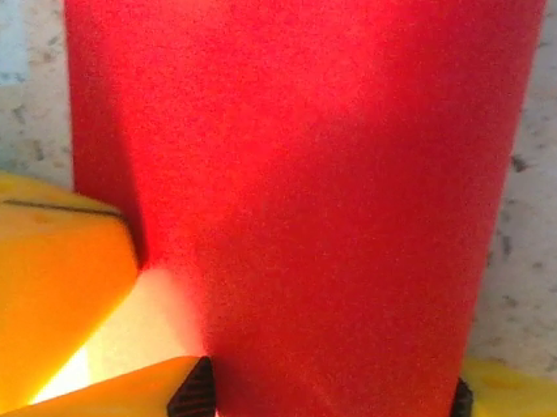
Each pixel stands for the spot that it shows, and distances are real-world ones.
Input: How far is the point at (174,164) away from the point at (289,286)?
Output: 1.2 inches
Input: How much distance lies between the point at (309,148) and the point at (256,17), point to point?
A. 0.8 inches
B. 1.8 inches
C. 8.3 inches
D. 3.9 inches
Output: A
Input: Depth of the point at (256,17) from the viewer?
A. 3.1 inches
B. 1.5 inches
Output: A
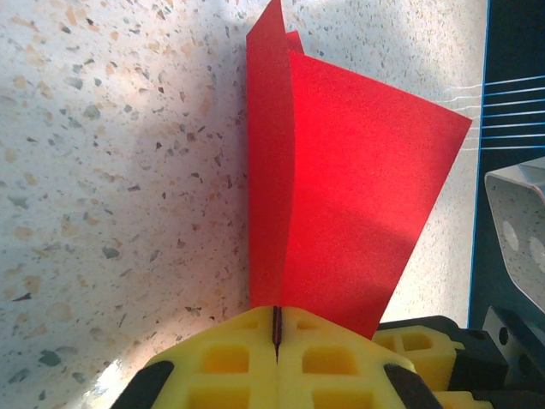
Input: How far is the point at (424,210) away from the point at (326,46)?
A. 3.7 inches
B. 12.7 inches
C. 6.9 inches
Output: A
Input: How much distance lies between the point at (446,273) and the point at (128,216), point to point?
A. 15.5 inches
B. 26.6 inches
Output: A
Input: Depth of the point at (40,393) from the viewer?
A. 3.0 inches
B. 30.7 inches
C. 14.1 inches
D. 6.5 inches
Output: A
